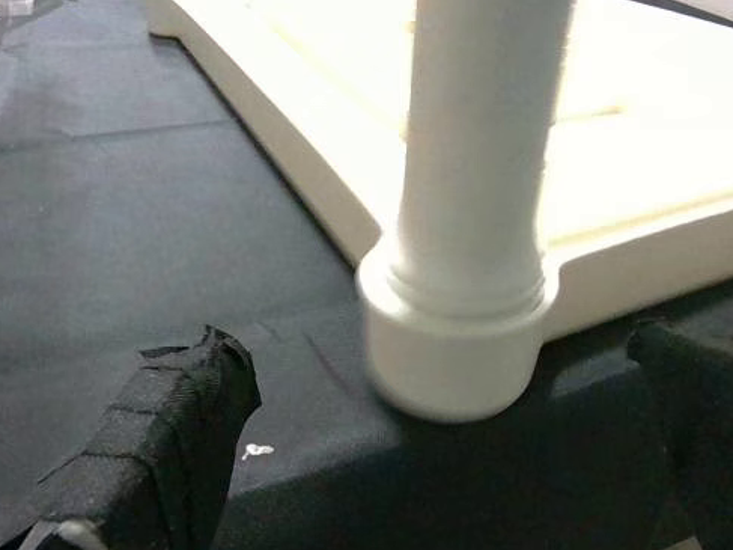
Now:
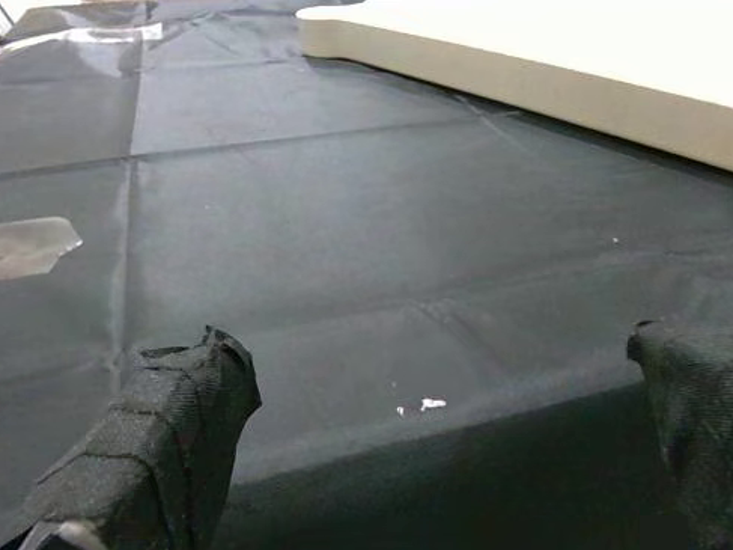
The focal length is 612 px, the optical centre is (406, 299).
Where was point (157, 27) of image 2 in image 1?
[28, 2]
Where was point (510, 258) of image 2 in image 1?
hidden
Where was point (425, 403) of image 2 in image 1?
[248, 449]
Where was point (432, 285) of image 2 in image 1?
[285, 299]
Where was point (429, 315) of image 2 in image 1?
[275, 337]
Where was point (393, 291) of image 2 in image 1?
[238, 308]
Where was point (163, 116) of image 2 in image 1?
[13, 102]
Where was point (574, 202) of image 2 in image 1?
hidden
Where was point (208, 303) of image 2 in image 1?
[8, 329]
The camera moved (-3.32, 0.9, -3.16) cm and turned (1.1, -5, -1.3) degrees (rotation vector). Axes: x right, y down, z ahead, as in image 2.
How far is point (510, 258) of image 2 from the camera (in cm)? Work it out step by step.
Match in image 1: hidden, so can't triangulate
Depth by eye ≈ 26.1 cm
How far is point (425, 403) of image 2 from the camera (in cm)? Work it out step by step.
Match in image 1: (248, 449)
Lens distortion: small
Corrected for the turn = (248, 449) rotated by (-1.1, 5, 1.3) degrees = (300, 456)
Shift in x = 300 − 425 = -125 px
Pixels from centre = 300 − 406 = -106 px
Depth = (focal length × move right − pixels from centre × move ahead) ÷ shift = (612 × (-3.32) − (-106) × (-3.16)) ÷ (-125) = (-2031.84 − 334.96) ÷ (-125) = -2366.8 ÷ (-125) = 18.9 cm
